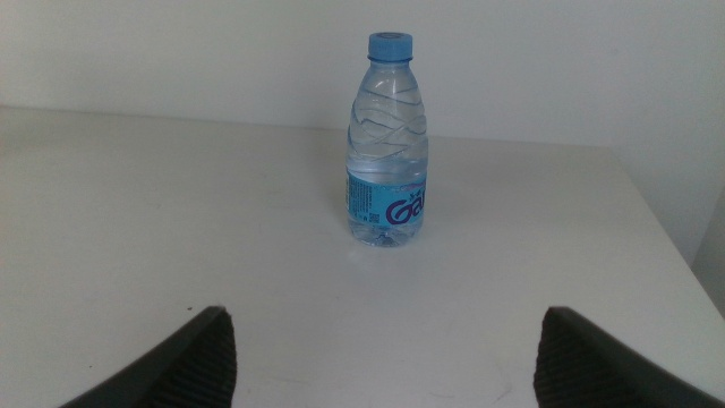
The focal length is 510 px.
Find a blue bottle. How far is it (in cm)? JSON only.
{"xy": [389, 143], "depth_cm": 37.8}
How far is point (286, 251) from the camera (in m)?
0.420
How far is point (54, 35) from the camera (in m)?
0.635
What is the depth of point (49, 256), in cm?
40.7
